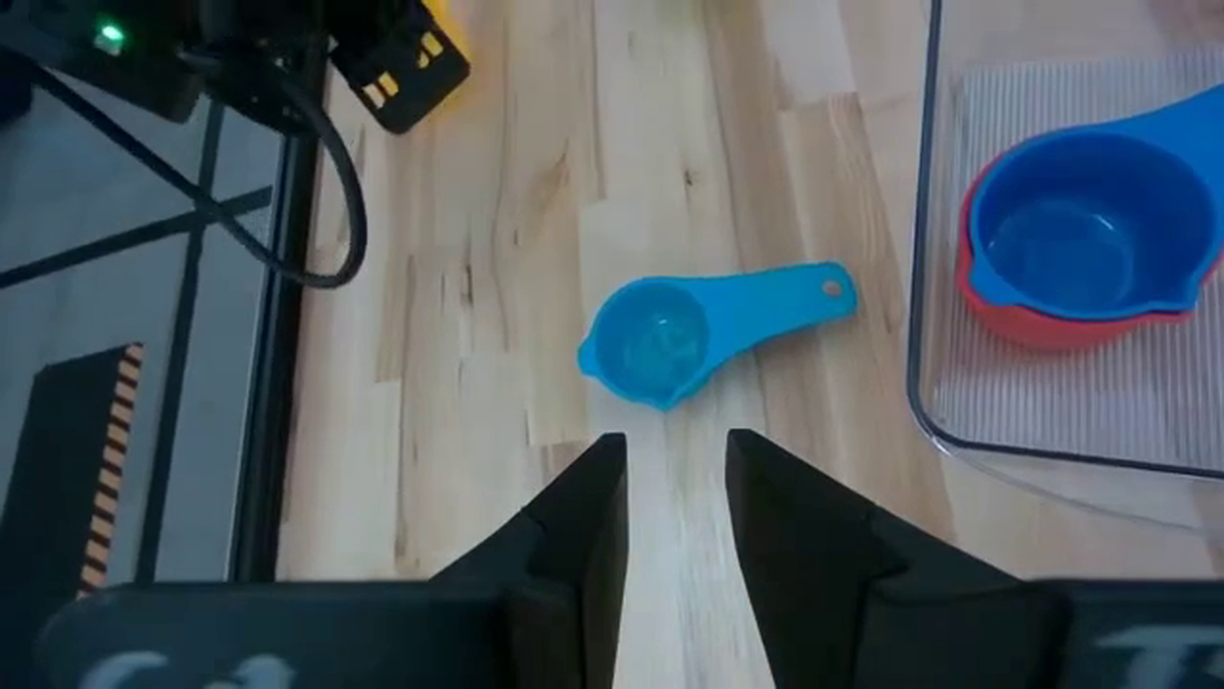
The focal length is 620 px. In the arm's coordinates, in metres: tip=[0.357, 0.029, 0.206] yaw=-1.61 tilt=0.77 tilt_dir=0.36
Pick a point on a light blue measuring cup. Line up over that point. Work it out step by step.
Light blue measuring cup: pixel (693, 339)
Spot straight below the gripper: (796, 533)
Error right in the image ≈ -0.041 m
Error up in the image ≈ 0.096 m
Image right, in the arm's axes = (cos(yaw), sin(yaw)) = (cos(-1.61), sin(-1.61)) = (-0.039, -0.999)
Image up, in the arm's axes = (-sin(yaw), cos(yaw)) = (0.999, -0.039)
Move = error right × image right + error up × image up = -0.041 × (-0.039, -0.999) + 0.096 × (0.999, -0.039) = (0.098, 0.037) m
New position = tip + move = (0.357, 0.029) + (0.098, 0.037) = (0.455, 0.066) m
Length of the move = √(0.098² + 0.037²) = 0.105 m
Already lined up (within 0.02 m)? 0.105 ≥ 0.02, so no
